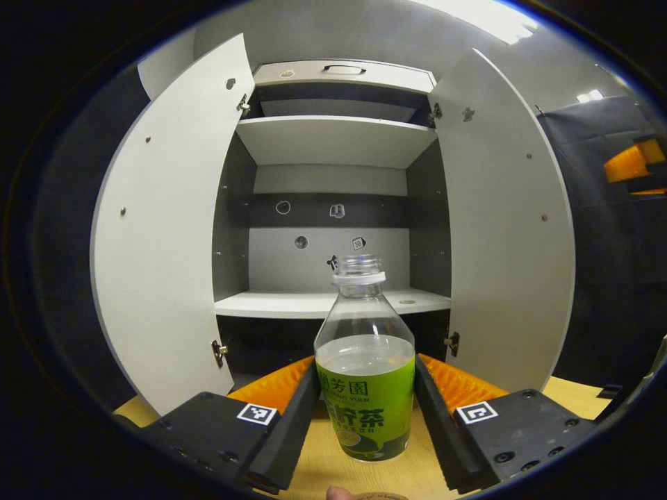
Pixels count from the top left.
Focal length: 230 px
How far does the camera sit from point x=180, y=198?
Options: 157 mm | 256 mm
256 mm
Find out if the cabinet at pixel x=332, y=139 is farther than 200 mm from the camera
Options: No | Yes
Yes
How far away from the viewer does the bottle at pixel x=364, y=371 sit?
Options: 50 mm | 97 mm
97 mm
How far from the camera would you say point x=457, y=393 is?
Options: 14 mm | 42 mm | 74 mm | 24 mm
74 mm
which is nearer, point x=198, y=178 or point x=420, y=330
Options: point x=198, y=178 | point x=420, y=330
point x=198, y=178
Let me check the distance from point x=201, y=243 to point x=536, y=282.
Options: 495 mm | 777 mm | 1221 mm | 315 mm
495 mm
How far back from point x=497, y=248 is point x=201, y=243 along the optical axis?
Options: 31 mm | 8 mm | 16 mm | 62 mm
62 mm
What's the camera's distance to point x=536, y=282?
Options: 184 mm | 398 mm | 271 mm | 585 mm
184 mm
